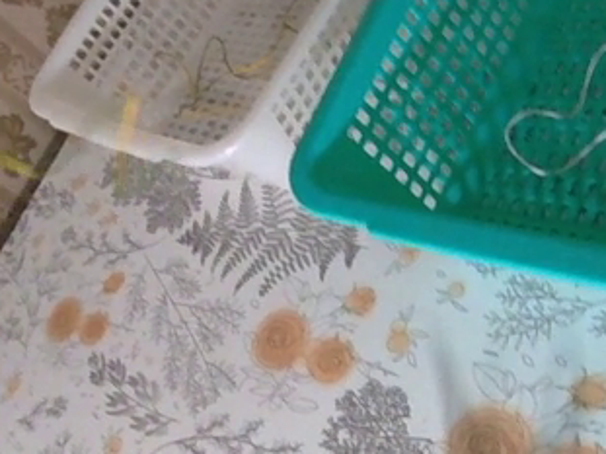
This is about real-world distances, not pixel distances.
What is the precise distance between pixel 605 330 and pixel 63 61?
17.18 inches

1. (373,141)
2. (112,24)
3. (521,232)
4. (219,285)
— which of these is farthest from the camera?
(112,24)

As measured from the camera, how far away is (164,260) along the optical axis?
0.565m

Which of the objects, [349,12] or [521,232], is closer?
[521,232]

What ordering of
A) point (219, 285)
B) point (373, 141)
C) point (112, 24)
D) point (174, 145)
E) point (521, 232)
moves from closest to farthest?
point (521, 232) → point (373, 141) → point (174, 145) → point (219, 285) → point (112, 24)

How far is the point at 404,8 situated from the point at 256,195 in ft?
0.598

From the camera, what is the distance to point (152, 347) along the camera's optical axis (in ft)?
1.729

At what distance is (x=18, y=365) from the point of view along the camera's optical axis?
0.599 m

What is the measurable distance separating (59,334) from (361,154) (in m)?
0.316

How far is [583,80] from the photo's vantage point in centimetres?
44.6

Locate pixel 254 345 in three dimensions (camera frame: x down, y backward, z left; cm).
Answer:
(7.5, -48.0, 3.2)

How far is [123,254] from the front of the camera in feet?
1.947

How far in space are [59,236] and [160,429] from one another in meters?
0.243

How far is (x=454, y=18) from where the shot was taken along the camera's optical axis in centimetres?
44.3

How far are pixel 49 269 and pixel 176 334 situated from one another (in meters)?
0.181

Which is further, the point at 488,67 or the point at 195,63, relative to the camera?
the point at 195,63

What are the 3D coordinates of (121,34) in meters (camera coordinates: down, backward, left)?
(-0.159, -0.621, 0.150)

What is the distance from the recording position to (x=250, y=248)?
525 millimetres

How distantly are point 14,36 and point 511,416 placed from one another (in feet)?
2.003

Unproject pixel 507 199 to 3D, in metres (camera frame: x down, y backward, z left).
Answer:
(-0.014, -0.435, -0.111)

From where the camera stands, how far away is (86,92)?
1.976ft

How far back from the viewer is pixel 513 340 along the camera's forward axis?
397 mm

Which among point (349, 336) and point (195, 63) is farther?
point (195, 63)
